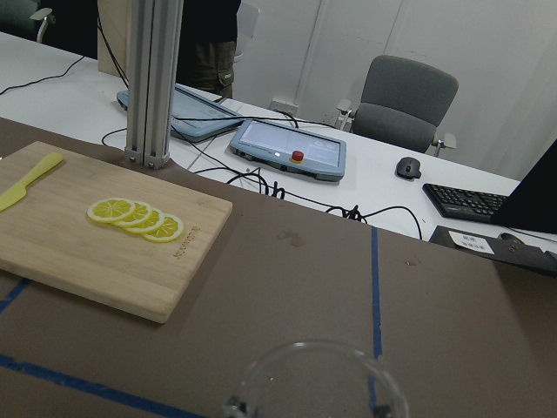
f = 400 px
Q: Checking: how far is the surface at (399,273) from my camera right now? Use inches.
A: 23.4 in
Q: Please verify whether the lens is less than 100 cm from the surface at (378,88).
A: No
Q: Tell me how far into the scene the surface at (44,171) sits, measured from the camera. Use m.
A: 0.565 m
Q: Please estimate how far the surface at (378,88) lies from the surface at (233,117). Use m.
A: 1.182 m
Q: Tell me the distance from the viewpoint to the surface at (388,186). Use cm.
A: 105.3 cm
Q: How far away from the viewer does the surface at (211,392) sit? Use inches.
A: 14.9 in
